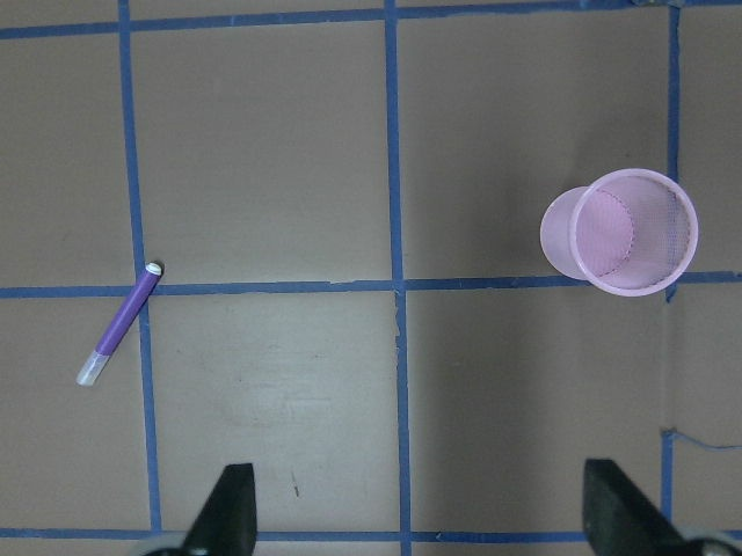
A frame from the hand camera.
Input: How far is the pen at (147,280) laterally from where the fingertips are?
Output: left: 220 millimetres
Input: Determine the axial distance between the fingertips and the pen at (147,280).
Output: roughly 329 millimetres
